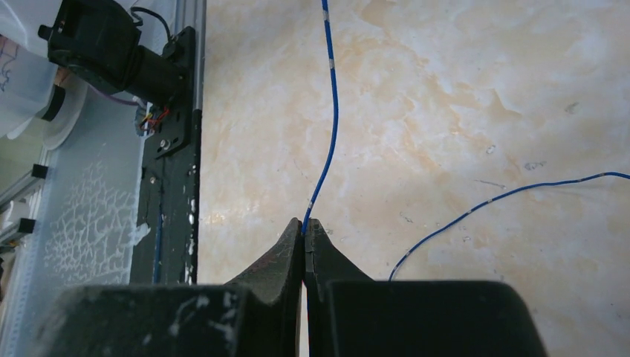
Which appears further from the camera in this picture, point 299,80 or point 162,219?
point 162,219

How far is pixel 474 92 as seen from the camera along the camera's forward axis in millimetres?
217

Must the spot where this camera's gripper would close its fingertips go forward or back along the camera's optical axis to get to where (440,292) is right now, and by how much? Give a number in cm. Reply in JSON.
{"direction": "back", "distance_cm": 11.5}

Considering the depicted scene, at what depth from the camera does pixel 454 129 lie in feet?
0.717

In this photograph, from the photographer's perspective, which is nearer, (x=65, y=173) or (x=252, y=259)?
(x=252, y=259)

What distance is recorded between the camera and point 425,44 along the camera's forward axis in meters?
0.248

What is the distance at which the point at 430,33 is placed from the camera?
24.7cm

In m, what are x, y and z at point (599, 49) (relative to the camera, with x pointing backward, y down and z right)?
(-0.182, -0.075, 0.163)

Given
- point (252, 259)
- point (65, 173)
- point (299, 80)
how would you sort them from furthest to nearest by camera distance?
point (65, 173), point (299, 80), point (252, 259)

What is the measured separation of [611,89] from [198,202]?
1.188 feet

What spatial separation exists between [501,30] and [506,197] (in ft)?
0.380

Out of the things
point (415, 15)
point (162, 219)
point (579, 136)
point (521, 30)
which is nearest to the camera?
point (579, 136)

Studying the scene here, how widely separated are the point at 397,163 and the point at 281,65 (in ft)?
0.591

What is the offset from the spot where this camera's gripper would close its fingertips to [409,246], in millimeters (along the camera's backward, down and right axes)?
(-67, 24, 68)

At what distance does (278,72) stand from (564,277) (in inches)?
11.64

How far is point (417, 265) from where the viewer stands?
0.689 feet

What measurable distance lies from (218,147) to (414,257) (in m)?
0.253

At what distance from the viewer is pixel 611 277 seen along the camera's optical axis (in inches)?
6.13

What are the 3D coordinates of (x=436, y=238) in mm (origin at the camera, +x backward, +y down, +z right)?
(-208, 37, 79)

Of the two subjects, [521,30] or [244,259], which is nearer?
[521,30]

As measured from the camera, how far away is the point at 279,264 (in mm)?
91

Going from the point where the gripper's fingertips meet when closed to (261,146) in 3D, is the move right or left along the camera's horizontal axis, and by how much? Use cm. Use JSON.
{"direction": "left", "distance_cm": 5.1}

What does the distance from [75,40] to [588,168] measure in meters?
0.442

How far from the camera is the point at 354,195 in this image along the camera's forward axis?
0.825 feet

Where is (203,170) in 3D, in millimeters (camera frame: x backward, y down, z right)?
(-375, -12, -131)

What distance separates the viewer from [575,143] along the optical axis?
0.177 metres

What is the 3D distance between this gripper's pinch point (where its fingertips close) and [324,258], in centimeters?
5.4
